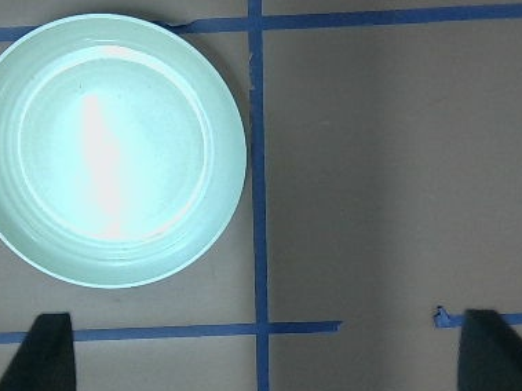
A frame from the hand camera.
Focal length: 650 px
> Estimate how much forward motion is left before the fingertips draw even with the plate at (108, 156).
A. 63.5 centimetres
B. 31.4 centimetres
B. 31.4 centimetres
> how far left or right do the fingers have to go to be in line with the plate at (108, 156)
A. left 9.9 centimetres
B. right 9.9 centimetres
A. left 9.9 centimetres
